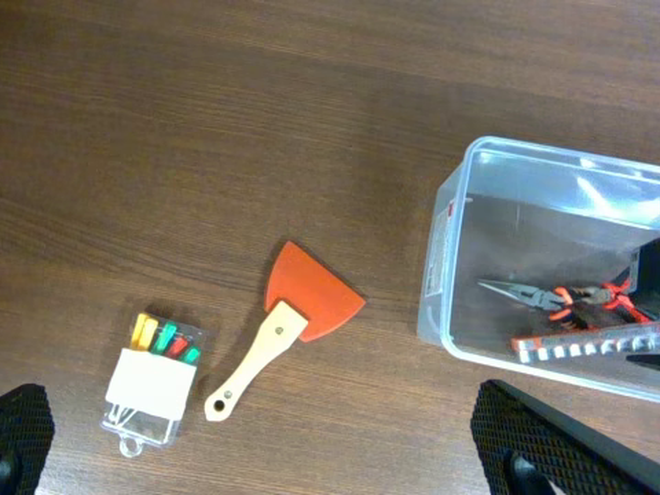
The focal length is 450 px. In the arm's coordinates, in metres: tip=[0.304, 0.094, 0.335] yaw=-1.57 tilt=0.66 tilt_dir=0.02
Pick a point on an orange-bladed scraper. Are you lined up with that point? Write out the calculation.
Orange-bladed scraper: at (311, 303)
Spot straight below the gripper: (268, 357)
Offset right in the picture ≈ 0.041 m
Offset up in the picture ≈ 0.052 m
Picture right, in the arm's axes = (cos(yaw), sin(yaw)) = (cos(-1.57), sin(-1.57)) = (0.001, -1.000)
Picture up, in the arm's axes = (-sin(yaw), cos(yaw)) = (1.000, 0.001)
Move = offset right × picture right + offset up × picture up = 0.041 × (0.001, -1.000) + 0.052 × (1.000, 0.001) = (0.052, -0.041) m
Goal = tip + move = (0.304, 0.094) + (0.052, -0.041) = (0.356, 0.053) m
Distance to move = √(0.052² + (-0.041)²) = 0.066 m
Lined up (within 0.02 m)? 0.066 ≥ 0.02, so no
